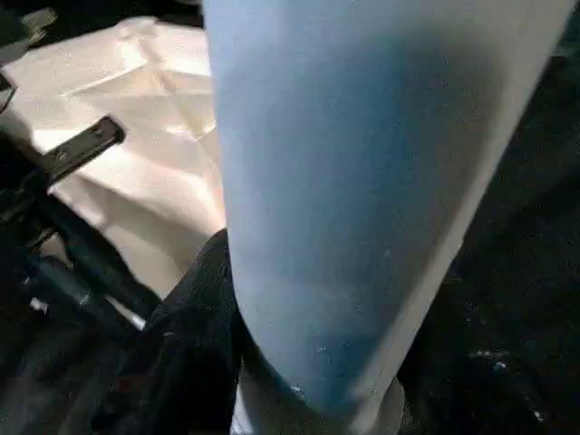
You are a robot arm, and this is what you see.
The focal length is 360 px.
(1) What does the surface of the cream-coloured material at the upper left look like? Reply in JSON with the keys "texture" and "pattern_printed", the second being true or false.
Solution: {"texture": "creased and folded", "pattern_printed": false}
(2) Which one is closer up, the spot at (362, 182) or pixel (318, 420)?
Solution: the spot at (362, 182)
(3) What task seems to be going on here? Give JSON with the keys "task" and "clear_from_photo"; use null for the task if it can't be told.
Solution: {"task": null, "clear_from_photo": false}
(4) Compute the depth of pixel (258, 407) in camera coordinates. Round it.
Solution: 8 centimetres
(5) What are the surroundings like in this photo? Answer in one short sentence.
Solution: It is a dim, cluttered spot with dark material around the lower part of the view.
